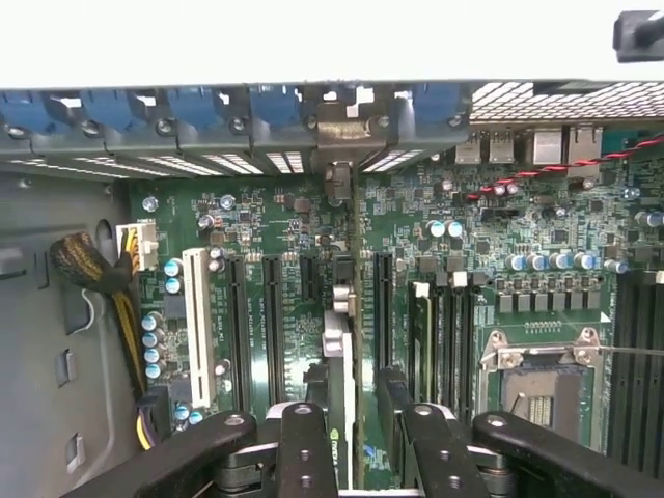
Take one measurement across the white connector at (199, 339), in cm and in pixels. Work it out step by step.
True size ≈ 8.7 cm
Edges: (194, 248), (203, 405)
Size in the image = √((203 - 194)² + (405 - 248)²) = 157 px
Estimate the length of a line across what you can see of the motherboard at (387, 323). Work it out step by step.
True size ≈ 27.4 cm
Edges: (143, 344), (614, 305)
Size in the image = √((614 - 143)² + (344 - 305)²) = 473 px
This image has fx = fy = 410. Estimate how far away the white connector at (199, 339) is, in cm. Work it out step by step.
Depth = focal length × true size / size in the image = 410 × 8.7 / 157 = 22.7 cm
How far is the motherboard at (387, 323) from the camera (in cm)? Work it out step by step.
Depth = focal length × true size / size in the image = 410 × 27.4 / 473 = 23.8 cm
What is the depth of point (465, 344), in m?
0.236
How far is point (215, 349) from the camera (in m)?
0.233
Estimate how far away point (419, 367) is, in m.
0.233
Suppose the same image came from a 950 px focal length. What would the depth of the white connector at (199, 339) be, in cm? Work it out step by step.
Depth = focal length × true size / size in the image = 950 × 8.7 / 157 = 52.6 cm
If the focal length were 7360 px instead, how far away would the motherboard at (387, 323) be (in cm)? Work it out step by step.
Depth = focal length × true size / size in the image = 7360 × 27.4 / 473 = 426.4 cm
